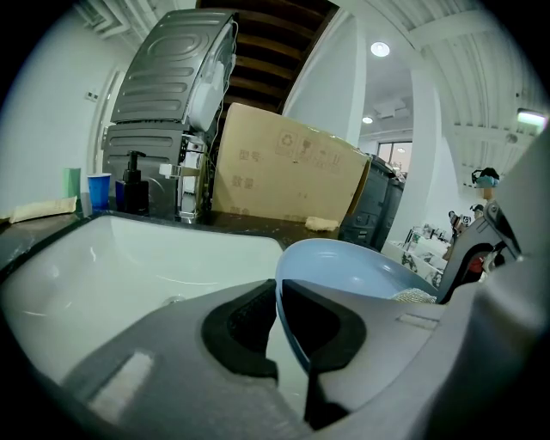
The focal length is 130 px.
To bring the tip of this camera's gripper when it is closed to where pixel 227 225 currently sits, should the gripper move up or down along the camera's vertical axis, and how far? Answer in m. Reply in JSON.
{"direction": "up", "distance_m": 0.031}

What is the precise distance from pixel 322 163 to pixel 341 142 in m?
0.104

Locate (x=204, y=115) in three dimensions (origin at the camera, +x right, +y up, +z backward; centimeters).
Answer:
(-38.0, 52.4, -52.3)

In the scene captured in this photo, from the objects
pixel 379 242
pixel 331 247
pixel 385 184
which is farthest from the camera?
pixel 379 242

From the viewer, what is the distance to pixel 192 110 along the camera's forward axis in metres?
0.447

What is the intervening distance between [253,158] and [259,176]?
53 mm

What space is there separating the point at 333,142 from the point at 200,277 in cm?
51.0

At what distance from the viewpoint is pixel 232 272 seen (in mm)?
243

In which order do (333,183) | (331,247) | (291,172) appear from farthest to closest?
(333,183) > (291,172) > (331,247)

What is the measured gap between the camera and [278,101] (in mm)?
1463

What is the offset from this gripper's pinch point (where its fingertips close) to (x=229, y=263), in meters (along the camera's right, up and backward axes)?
(-0.107, -0.046, -0.144)

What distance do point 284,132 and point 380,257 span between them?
370mm

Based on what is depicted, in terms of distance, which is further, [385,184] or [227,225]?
[385,184]

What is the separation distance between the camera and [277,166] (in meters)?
0.357

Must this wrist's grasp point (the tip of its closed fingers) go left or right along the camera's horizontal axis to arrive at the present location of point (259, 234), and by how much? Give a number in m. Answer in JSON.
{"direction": "left", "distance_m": 0.048}

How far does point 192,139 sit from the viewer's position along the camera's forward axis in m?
0.232

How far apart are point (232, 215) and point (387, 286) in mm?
385

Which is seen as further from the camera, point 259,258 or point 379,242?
point 379,242

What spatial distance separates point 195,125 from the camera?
1.681 feet

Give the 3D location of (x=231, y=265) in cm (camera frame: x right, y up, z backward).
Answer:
(-9.5, -10.3, -25.2)

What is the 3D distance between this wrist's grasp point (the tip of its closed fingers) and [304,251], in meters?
0.056

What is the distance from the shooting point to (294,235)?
0.321 meters

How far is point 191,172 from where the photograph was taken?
21.1 cm

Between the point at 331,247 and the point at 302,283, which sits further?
the point at 331,247

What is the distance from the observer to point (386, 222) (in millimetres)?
1175

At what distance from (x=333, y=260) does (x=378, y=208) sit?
111.3cm

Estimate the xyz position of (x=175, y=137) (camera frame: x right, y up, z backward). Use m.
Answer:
(-0.452, 0.349, -0.439)
